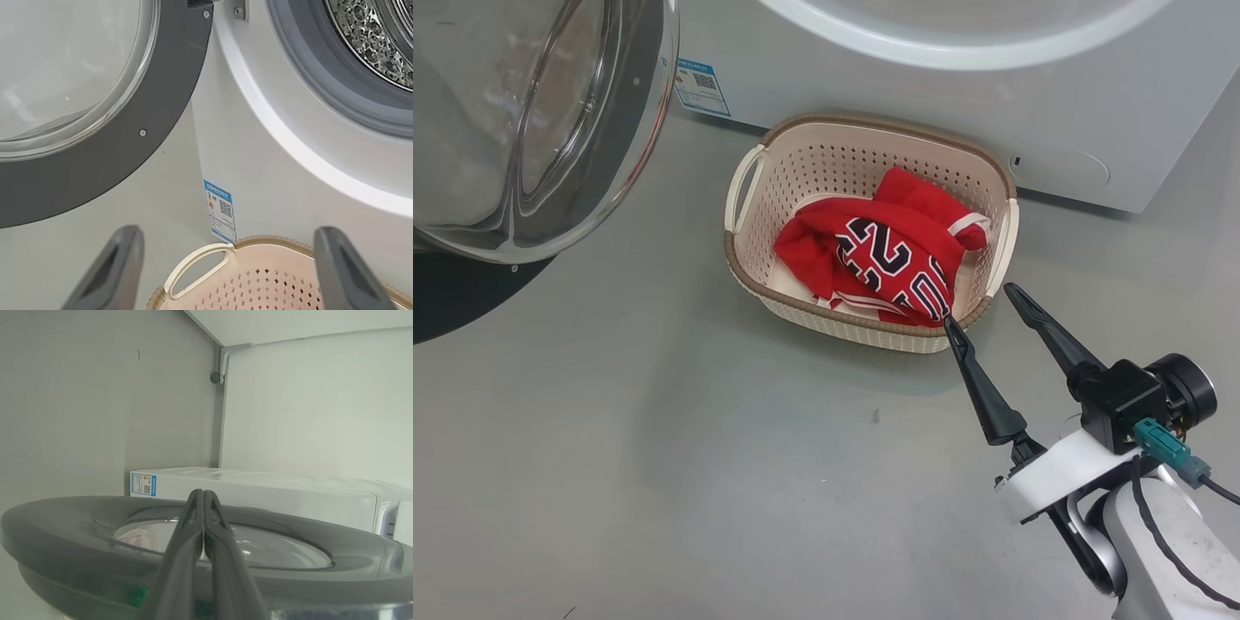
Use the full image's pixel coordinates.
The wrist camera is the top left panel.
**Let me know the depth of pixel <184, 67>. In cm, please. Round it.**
48 cm

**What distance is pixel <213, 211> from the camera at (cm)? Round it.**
71 cm

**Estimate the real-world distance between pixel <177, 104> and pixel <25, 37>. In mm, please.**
193 mm

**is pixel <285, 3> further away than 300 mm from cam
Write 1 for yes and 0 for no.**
1

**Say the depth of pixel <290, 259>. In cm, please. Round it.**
53 cm

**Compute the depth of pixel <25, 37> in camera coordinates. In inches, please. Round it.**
13 in

